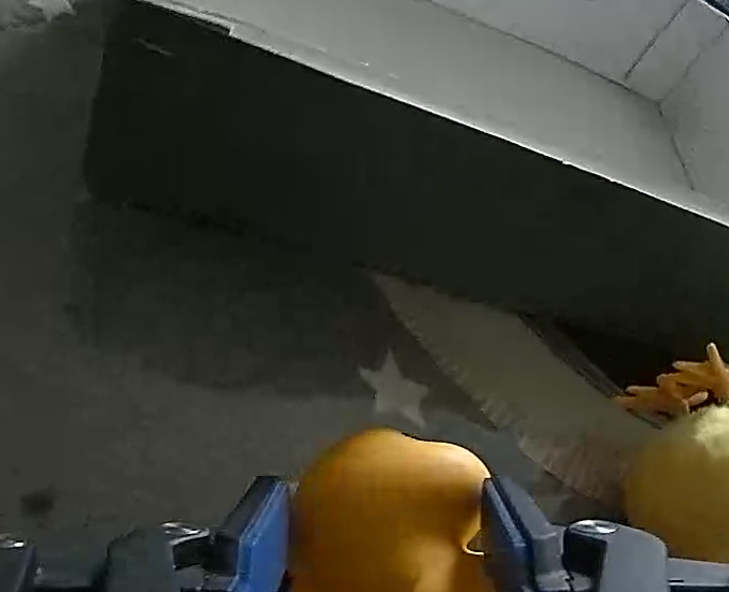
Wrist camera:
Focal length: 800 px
> The spot at pixel (x=389, y=501) and the spot at pixel (x=97, y=585): which of them is farther from the lens?
The more distant is the spot at pixel (x=389, y=501).
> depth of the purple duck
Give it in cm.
I don't see any purple duck in this image.
> distance camera the spot at pixel (x=396, y=462)
Give it in cm.
Estimated at 14.9 cm.
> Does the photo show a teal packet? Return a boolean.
false
